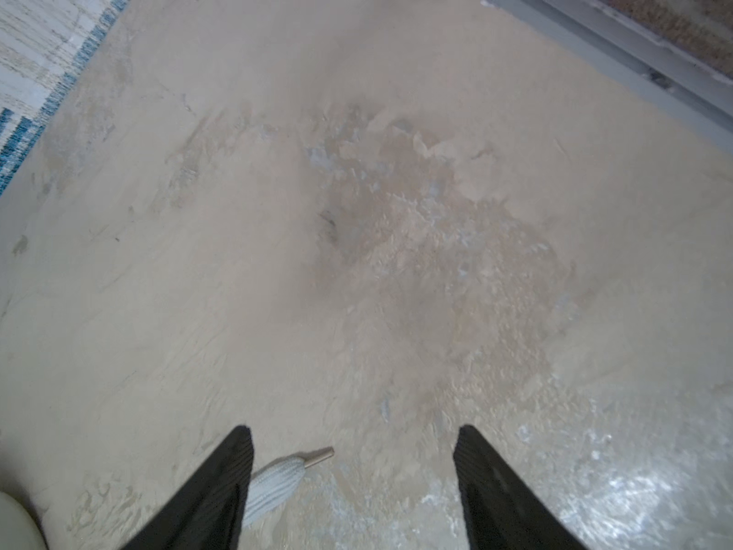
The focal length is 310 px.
Does the camera see the spot at x=677, y=470 from a shorter distance than the spot at x=525, y=112? Answer yes or no. -> yes
Work out how far the spot at x=372, y=349 is from the spot at x=456, y=140. Give it in mm. Tell me briefly. -> Around 114 millimetres, point to point.
Say the depth of the spot at x=383, y=376. Give it in mm. Tell me briefly. -> 165 millimetres, roughly.
Compute the norm of the vector from the spot at x=677, y=470 to the spot at x=383, y=376. Give it in mm. Tell me briefly. -> About 121 millimetres, straight-line.
I'd like the distance from the camera to the spot at x=367, y=427. Give it in mm. Answer in a sentence. -> The camera is 165 millimetres from the spot at x=367, y=427.
What is the depth value of the spot at x=261, y=486? Give it in mm. Tell me briefly. -> 178 millimetres, roughly.
